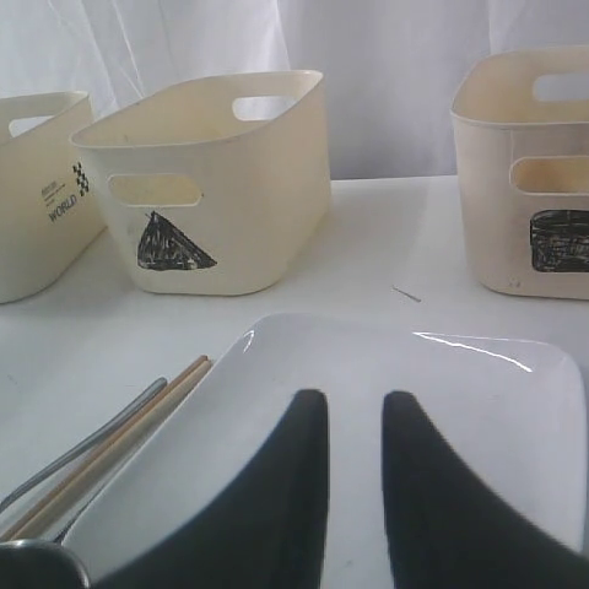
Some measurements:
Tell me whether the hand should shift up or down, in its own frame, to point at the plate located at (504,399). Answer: Down.
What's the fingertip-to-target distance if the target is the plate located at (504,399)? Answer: About 29.9 cm.
